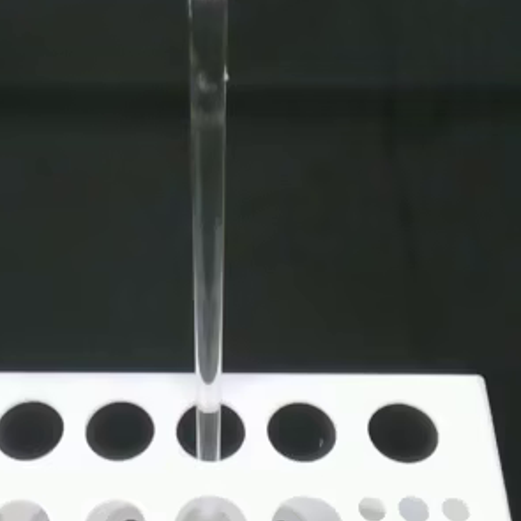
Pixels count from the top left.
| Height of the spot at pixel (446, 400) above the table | 9 centimetres |
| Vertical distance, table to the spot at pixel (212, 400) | 9 centimetres |
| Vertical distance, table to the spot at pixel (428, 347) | 0 centimetres |
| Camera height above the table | 39 centimetres |
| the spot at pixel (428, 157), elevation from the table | 0 centimetres |
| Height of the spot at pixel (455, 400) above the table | 9 centimetres |
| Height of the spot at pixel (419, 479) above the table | 9 centimetres |
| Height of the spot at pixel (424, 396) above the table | 9 centimetres |
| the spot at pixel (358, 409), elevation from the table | 9 centimetres |
